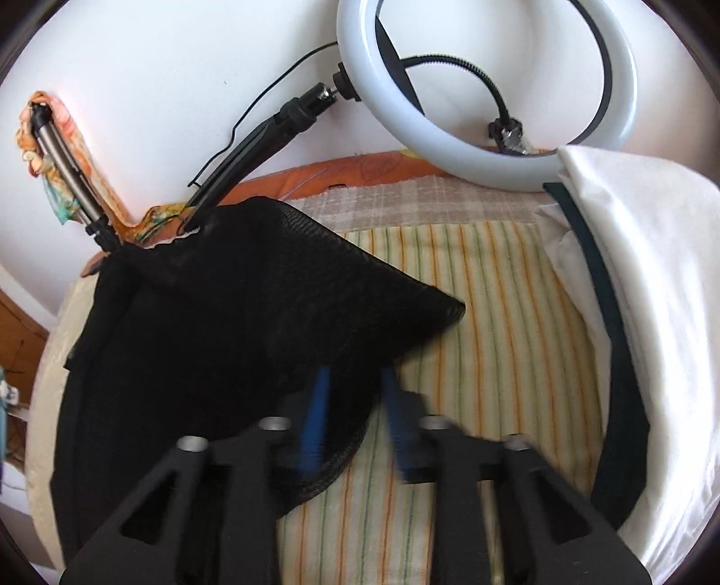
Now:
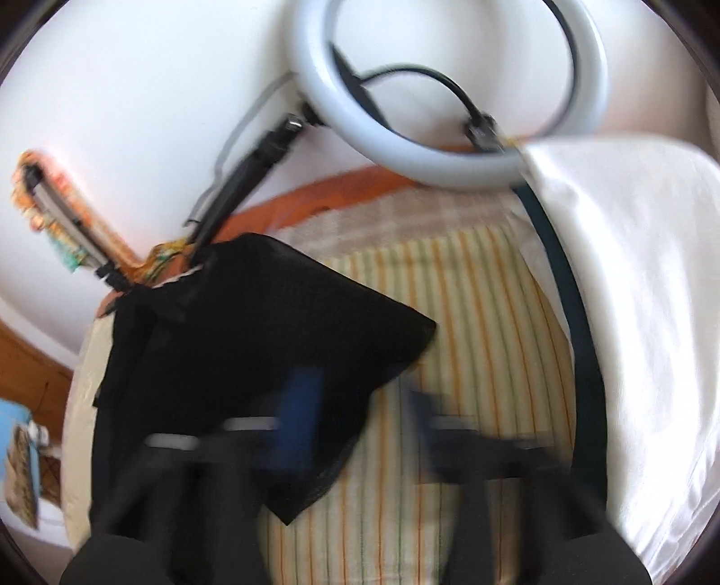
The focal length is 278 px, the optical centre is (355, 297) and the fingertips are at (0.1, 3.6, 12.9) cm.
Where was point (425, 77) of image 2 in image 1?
[463, 70]
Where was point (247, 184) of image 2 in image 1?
[262, 150]
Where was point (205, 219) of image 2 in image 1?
[210, 183]
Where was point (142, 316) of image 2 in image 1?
[129, 276]
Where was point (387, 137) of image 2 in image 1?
[421, 122]
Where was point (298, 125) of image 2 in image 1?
[330, 96]
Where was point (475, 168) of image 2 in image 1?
[503, 165]
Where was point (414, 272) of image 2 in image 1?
[437, 256]
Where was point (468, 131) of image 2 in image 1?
[496, 131]
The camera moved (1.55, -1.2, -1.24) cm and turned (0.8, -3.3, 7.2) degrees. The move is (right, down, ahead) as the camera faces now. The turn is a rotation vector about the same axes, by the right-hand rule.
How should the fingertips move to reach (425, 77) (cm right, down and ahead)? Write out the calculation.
Match in image 1: (463, 70)
Lens distortion: too large to triangulate
Depth by eye ≈ 20.0 cm
Right of the camera ≈ 6.8 cm
Down from the camera ≈ -21.4 cm
Offset = (right, down, depth) − fingertips = (6.8, -21.4, 20.0) − (0.1, 3.6, 12.9) = (6.7, -25.0, 7.1) cm
Would the fingertips close on that exact spot? no
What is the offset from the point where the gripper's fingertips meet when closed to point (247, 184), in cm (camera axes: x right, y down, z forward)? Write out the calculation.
Match in image 1: (262, 150)
Lens distortion: too large to triangulate
Depth by eye ≈ 23.9 cm
Right of the camera ≈ -10.4 cm
Down from the camera ≈ -10.9 cm
Offset = (right, down, depth) − fingertips = (-10.4, -10.9, 23.9) − (0.1, 3.6, 12.9) = (-10.5, -14.5, 11.0) cm
Would the fingertips close on that exact spot? no
